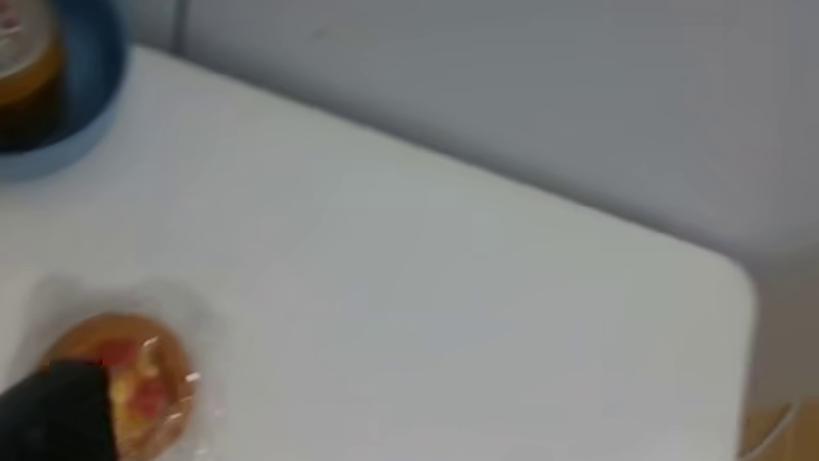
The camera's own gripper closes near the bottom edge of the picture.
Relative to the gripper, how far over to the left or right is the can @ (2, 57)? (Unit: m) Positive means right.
-0.216
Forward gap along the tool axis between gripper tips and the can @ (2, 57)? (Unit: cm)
34.8
